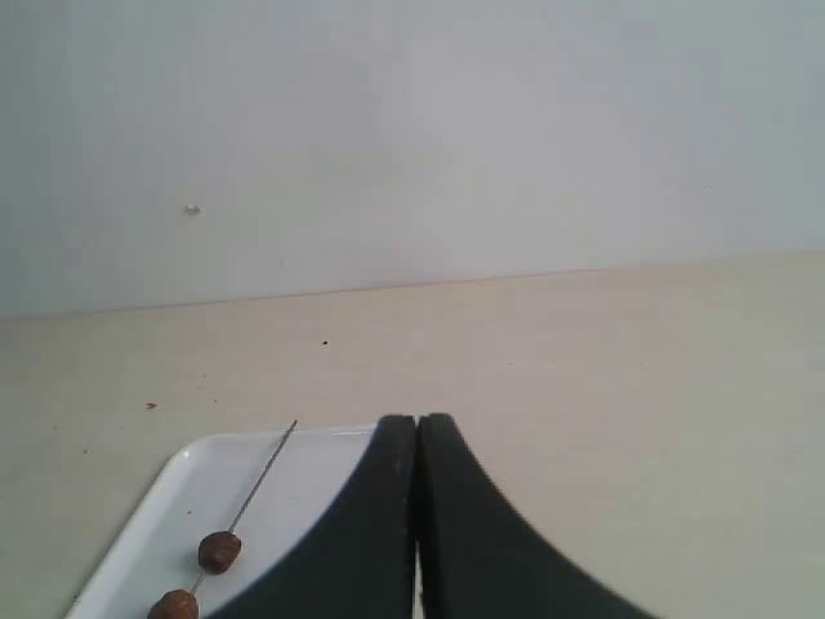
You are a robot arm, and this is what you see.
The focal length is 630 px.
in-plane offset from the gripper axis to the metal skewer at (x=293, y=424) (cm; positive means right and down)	[-9.6, 22.6]
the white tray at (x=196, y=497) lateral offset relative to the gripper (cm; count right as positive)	-15.9
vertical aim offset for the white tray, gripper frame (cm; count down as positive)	24.5
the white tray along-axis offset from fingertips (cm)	29.7
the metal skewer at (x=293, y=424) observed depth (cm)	53.9
